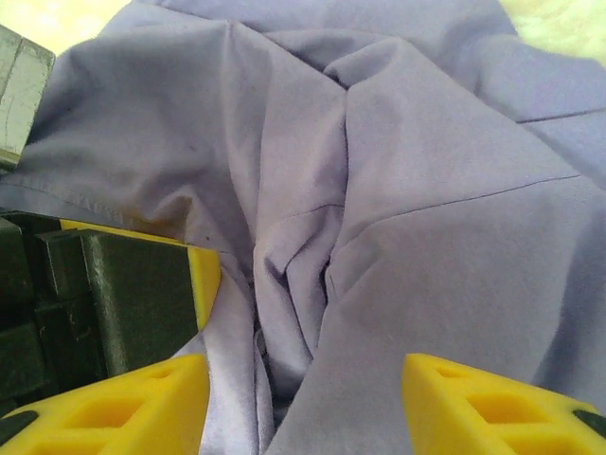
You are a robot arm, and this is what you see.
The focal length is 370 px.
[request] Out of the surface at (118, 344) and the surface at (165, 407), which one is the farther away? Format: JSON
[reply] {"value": "surface at (118, 344)"}
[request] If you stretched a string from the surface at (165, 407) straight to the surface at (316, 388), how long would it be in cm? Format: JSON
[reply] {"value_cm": 8.7}
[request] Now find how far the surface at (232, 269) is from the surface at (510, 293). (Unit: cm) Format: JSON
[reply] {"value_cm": 12.3}
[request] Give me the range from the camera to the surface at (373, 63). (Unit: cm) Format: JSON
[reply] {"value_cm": 17.9}
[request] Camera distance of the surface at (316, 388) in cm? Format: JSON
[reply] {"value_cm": 14.3}
